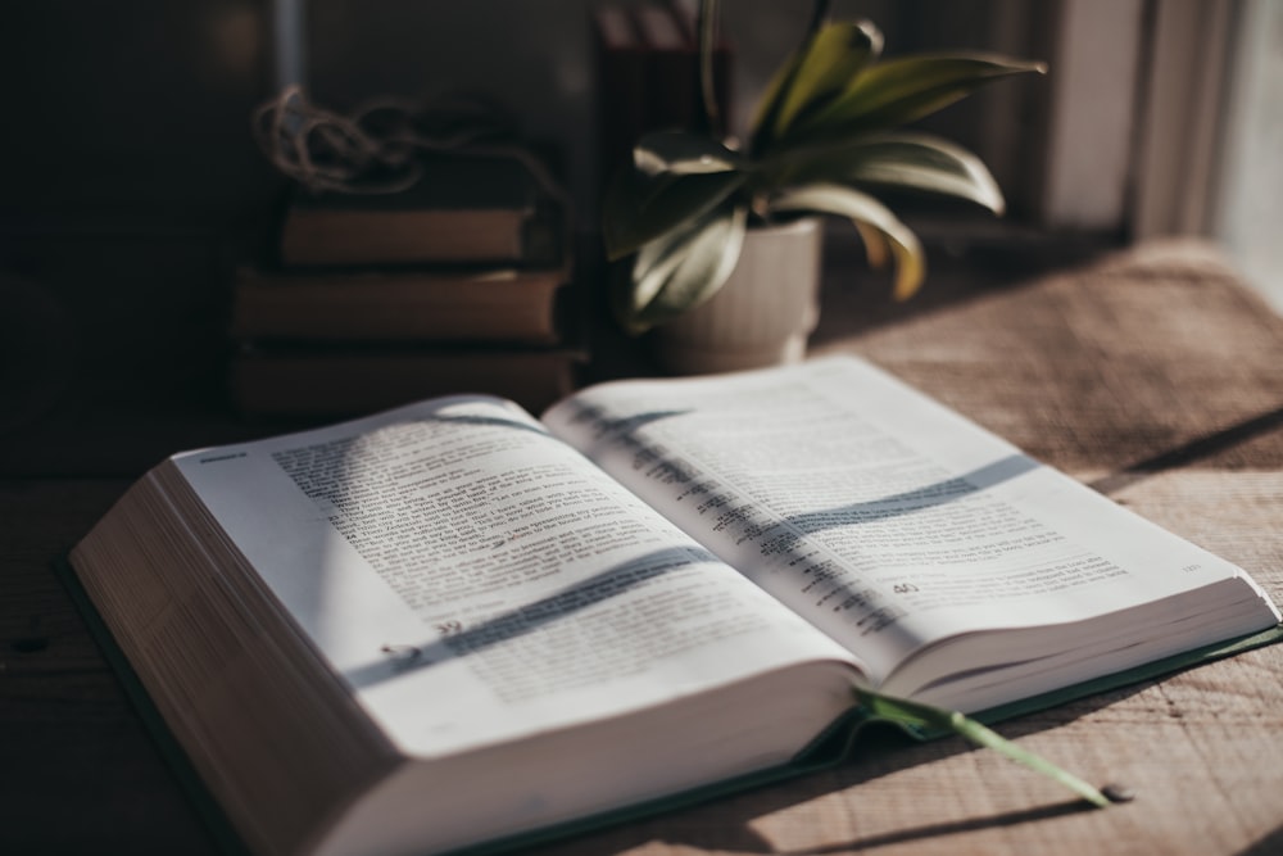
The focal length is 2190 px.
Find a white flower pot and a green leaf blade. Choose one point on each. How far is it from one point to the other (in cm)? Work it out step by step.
White flower pot: pixel (752, 307), depth ~ 112.0 cm
Green leaf blade: pixel (907, 93), depth ~ 109.0 cm
Difference in the image plane ~ 13.0 cm
Depth difference = 112.0 - 109.0 = 3.0 cm
Total distance = sqrt(difference in the image plane**2 + depth difference**2) = sqrt(13.0**2 + 3.0**2) = 13.3 cm
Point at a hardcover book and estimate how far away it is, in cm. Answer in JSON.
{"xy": [403, 306], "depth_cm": 107.2}
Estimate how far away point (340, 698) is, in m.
0.772
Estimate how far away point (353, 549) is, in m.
0.862
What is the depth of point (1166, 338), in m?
1.213
